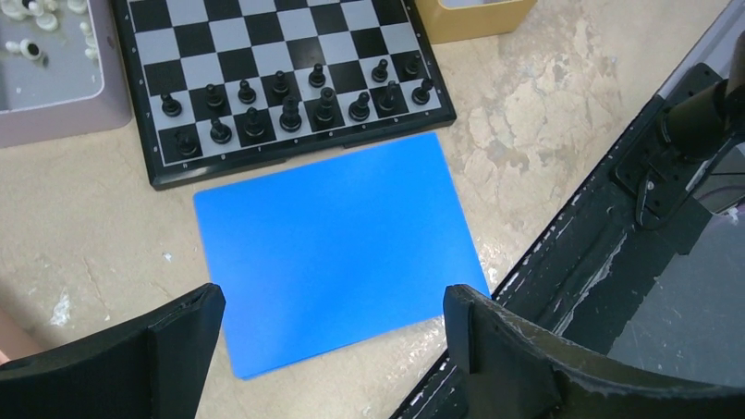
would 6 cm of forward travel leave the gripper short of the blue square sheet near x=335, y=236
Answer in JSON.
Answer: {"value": true}
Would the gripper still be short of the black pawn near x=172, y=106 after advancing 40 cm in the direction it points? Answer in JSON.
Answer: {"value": false}
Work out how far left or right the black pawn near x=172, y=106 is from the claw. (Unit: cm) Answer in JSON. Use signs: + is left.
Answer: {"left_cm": 15}
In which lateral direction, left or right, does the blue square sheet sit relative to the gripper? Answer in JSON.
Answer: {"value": "left"}
